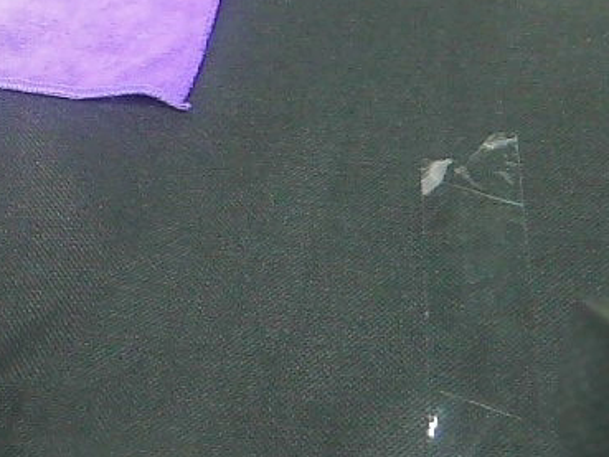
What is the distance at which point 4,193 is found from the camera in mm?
371

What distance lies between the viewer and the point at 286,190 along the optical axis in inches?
14.75

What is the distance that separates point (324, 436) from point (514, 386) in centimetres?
7.6

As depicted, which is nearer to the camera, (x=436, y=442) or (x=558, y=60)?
(x=436, y=442)

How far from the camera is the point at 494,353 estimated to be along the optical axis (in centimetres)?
34.2

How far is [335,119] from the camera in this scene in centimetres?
39.3

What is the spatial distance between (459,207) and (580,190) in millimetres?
54

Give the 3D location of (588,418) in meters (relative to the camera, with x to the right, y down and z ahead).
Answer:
(0.038, 0.025, 0.118)

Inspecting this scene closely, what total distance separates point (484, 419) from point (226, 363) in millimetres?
101

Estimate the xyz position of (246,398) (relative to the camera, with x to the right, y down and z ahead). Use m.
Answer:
(-0.023, 0.066, 0.331)

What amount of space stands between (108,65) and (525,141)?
206mm

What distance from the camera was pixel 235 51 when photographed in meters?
0.413

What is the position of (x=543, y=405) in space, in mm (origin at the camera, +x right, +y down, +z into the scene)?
(90, 66, 333)

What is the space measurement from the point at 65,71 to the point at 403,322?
20.7 cm

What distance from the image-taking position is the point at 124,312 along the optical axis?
34.6 centimetres

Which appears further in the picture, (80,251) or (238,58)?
(238,58)

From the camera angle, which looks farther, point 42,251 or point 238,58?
point 238,58

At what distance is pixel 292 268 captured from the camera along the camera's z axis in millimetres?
357

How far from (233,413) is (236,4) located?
0.215 metres

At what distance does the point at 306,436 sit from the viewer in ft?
1.066

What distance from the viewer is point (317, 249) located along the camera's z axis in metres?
0.361
